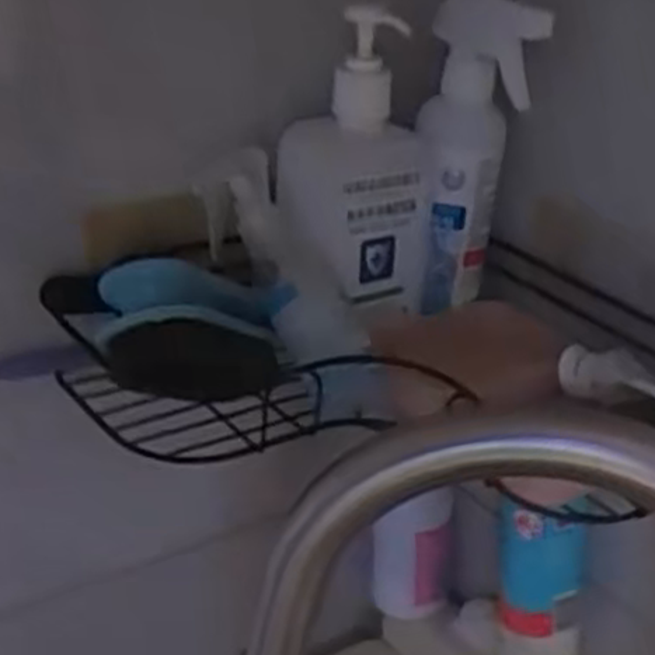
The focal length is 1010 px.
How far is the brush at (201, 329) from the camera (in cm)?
51.5
